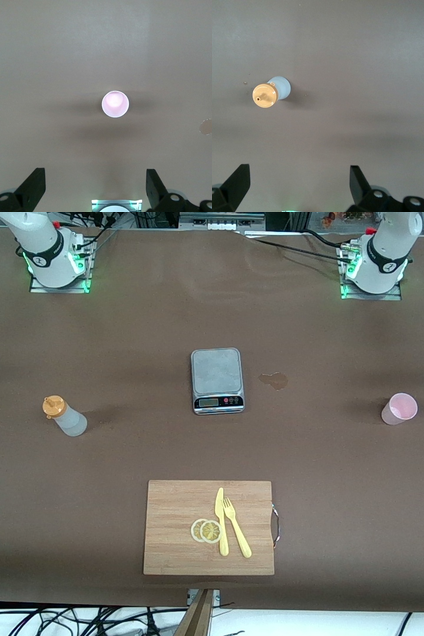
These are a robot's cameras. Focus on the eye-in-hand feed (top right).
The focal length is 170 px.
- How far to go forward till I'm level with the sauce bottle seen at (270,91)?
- 8.5 inches
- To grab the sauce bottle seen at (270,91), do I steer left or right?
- left
